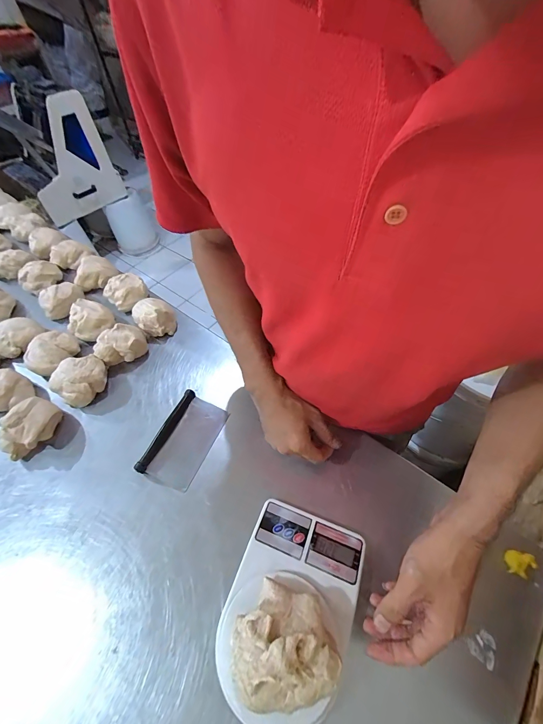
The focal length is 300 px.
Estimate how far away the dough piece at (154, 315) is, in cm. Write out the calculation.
Endpoints: (132, 317), (176, 317)
Actual span ≈ 10.2 cm
Span in the image = 176 - 132 = 44 px
Distance = focal length * actual span / span in the image = 300 * 10.2 / 44 = 69.5 cm
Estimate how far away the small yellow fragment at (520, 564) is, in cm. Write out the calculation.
Endpoints: (503, 554), (536, 568)
Actual span ≈ 4.9 cm
Span in the image = sqrt((536 - 503)^2 + (568 - 554)^2) = 36 px
Distance = focal length * actual span / span in the image = 300 * 4.9 / 36 = 40.8 cm
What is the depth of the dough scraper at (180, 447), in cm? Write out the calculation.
Endpoints: (206, 401), (157, 483)
Actual span ≈ 16.9 cm
Span in the image = sqrt((206 - 157)^2 + (483 - 401)^2) = 96 px
Distance = focal length * actual span / span in the image = 300 * 16.9 / 96 = 52.8 cm
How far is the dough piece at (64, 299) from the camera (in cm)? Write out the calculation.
Endpoints: (43, 311), (80, 287)
Actual span ≈ 10.9 cm
Span in the image = sqrt((80 - 43)^2 + (311 - 287)^2) = 44 px
Distance = focal length * actual span / span in the image = 300 * 10.9 / 44 = 74.3 cm
